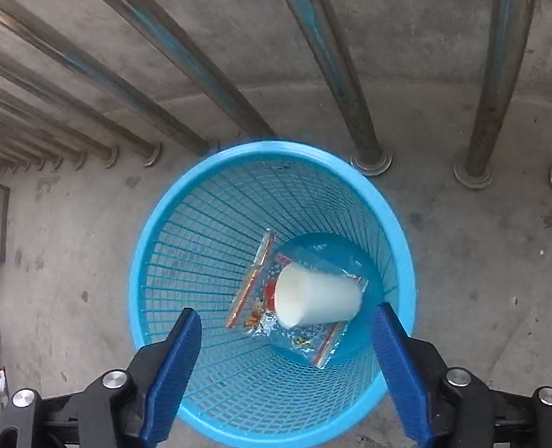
Guess how far the point at (x=200, y=73) is from the lens.
(A) 0.074 m
(B) 0.122 m
(C) 0.200 m
(D) 0.328 m
Answer:
(D)
Checking: how far is the basket rose steel bars @ (x=341, y=62) from my camera right now?
(A) 0.417 m
(B) 0.172 m
(C) 0.268 m
Answer:
(C)
Camera-to-point at (x=224, y=328) range?
(A) 1.870 m
(B) 0.382 m
(C) 0.649 m
(D) 1.101 m
Answer:
(B)
Okay, the concrete floor @ (x=69, y=224) versus the point at (x=243, y=353): which one's closer to the camera?
(A) the concrete floor @ (x=69, y=224)
(B) the point at (x=243, y=353)
Answer:
(B)
Of the point at (x=510, y=157) and the point at (x=282, y=65), which has the smaller depth?
(A) the point at (x=282, y=65)
(B) the point at (x=510, y=157)
Answer:
(B)
Would you say the point at (x=298, y=209) sits under 0.8 m away from the camera?
(A) Yes
(B) No
Answer:
(A)
Find the real distance, not the image one, between the basket rose steel bars @ (x=341, y=62) and the concrete floor @ (x=69, y=224).
(A) 0.776 m
(B) 0.446 m
Answer:
(A)
